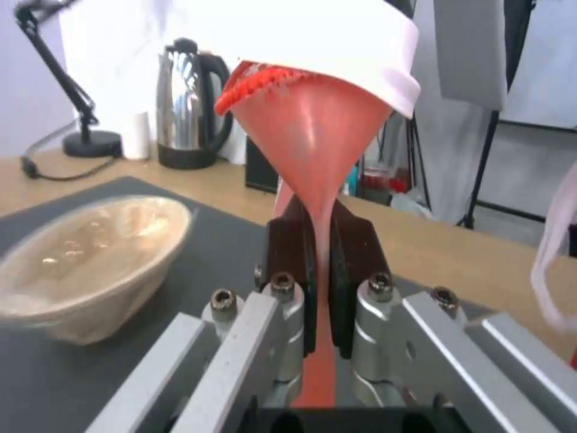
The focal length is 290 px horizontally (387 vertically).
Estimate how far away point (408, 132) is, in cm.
259.3
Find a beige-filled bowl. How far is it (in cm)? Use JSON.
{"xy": [75, 278], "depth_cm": 33.4}
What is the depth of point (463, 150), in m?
2.644
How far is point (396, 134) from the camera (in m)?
2.814
